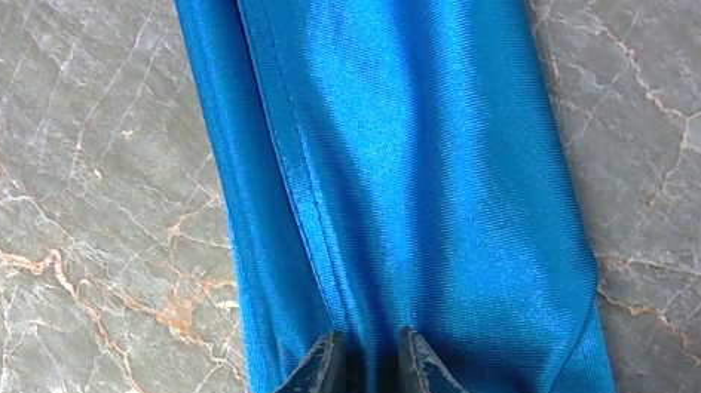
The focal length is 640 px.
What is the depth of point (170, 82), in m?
0.176
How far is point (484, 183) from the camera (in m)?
0.140
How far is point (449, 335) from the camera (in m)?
0.145
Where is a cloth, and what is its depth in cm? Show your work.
Location: (406, 224)
Opposite edges: (237, 280), (577, 208)
Apparent size = √((577 - 237)² + (280 - 208)²) = 348 px
Actual size ≈ 8.5 cm
Depth = focal length · actual size / apparent size = 640 · 8.5 / 348 = 15.6 cm
